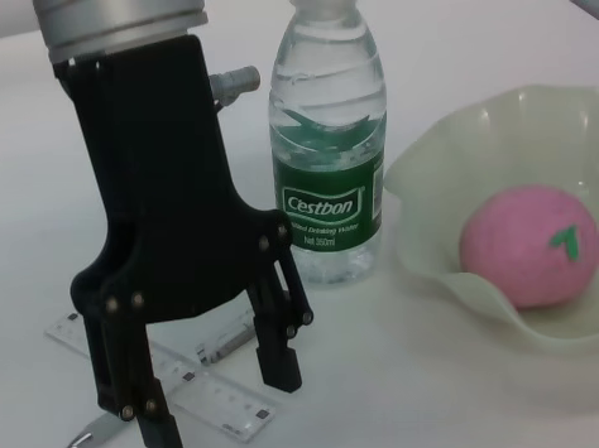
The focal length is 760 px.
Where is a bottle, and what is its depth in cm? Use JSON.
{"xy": [326, 139], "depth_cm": 37.7}
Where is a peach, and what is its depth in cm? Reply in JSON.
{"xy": [527, 250], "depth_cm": 37.5}
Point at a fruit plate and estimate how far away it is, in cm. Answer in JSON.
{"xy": [447, 227], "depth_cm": 43.0}
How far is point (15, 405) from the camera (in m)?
0.407
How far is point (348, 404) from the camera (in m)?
0.380
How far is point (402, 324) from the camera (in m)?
0.415
